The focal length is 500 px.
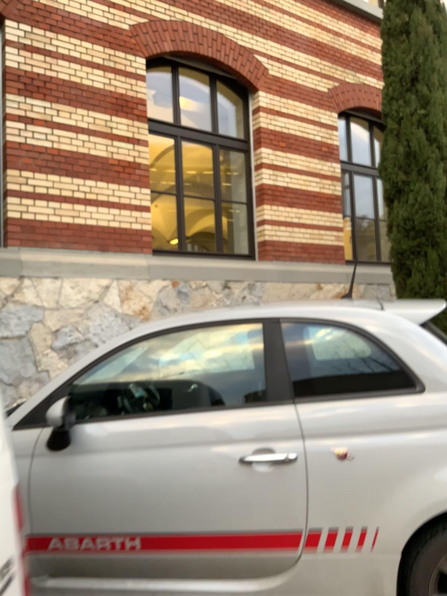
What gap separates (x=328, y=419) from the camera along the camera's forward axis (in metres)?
2.08

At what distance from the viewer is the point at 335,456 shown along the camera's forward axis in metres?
2.02

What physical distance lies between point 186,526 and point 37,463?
2.41 feet

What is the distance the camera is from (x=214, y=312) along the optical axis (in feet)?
7.91

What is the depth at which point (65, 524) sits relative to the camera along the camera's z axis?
7.18 feet

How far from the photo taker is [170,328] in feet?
7.89

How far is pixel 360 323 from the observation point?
224 cm

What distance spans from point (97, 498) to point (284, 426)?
2.84 ft

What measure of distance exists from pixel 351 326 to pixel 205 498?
0.98 meters

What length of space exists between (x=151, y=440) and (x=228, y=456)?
0.34 m

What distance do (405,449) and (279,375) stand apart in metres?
0.64

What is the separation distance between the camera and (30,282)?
4883mm

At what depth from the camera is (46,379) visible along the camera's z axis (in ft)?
16.0

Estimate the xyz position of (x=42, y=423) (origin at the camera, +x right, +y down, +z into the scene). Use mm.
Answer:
(-849, 621, 2352)

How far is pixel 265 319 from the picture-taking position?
7.56 ft

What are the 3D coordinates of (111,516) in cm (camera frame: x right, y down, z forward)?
(-48, 97, 215)

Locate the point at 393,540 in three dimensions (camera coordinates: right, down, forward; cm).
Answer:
(66, 96, 194)

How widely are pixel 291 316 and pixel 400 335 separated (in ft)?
1.58

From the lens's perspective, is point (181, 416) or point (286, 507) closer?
point (286, 507)
